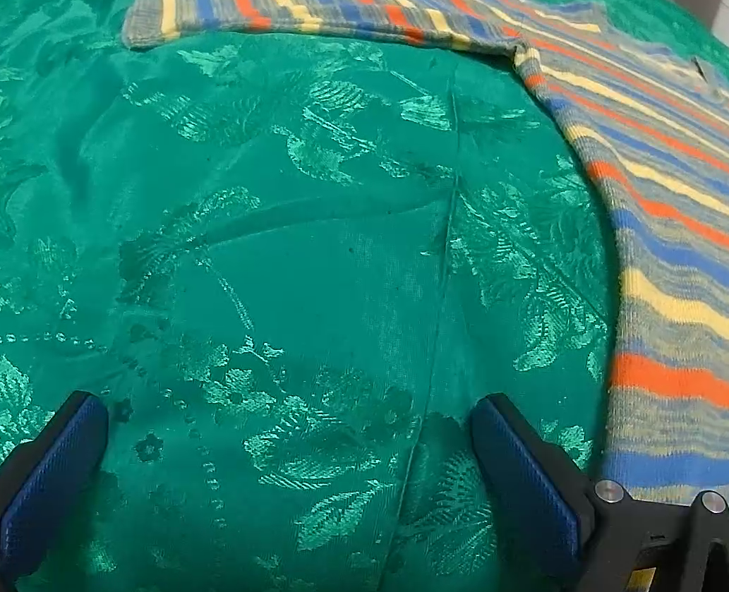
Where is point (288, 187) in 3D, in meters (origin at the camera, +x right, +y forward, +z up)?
(-0.023, 0.132, 0.034)

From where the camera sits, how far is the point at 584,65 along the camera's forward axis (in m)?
0.227

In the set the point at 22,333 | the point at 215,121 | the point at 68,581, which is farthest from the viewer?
the point at 215,121

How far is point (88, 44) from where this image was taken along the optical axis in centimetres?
18.4

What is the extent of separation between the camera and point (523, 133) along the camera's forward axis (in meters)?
0.167

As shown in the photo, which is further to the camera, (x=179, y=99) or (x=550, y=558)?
(x=179, y=99)

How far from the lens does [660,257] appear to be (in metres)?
0.126

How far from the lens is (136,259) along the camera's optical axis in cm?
11.0

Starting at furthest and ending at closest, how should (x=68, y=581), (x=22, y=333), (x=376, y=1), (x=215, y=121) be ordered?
(x=376, y=1) → (x=215, y=121) → (x=22, y=333) → (x=68, y=581)

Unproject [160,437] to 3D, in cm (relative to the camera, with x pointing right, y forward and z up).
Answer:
(-4.5, 8.7, -3.3)

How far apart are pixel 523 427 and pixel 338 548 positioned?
1.85 inches

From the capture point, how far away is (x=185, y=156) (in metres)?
0.135

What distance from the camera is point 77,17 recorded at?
211mm

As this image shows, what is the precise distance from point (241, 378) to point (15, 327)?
0.223 ft

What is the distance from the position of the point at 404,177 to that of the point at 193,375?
0.091m

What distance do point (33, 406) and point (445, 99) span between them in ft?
0.618

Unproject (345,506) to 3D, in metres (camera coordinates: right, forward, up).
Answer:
(-0.003, 0.086, -0.045)

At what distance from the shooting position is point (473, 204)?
0.452 ft

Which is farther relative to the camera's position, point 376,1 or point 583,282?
point 376,1

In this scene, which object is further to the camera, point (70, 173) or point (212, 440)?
point (70, 173)

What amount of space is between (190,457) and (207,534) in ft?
0.059

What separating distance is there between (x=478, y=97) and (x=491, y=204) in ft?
0.243

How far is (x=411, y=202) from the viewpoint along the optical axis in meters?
0.135
